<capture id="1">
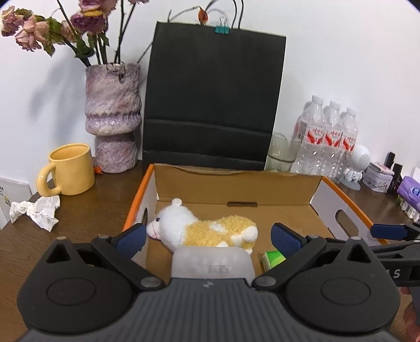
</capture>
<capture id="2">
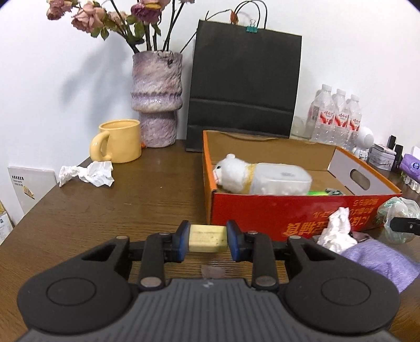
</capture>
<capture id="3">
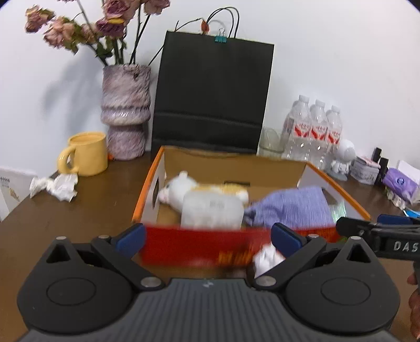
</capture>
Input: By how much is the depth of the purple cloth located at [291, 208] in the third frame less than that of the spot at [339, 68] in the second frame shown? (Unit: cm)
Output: 21.2 cm.
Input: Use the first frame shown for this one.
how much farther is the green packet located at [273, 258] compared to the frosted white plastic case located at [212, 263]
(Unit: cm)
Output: 8.5 cm.
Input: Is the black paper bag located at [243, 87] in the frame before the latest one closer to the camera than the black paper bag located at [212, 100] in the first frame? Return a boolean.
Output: False
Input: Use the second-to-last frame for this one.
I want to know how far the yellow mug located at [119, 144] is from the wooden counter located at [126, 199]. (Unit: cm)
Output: 14.8 cm.
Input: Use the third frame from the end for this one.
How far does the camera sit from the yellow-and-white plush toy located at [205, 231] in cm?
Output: 20.7 cm.
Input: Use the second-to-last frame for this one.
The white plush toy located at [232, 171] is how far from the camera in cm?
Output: 29.0 cm.
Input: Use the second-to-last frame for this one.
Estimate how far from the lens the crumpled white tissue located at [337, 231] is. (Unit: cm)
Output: 18.7 cm.
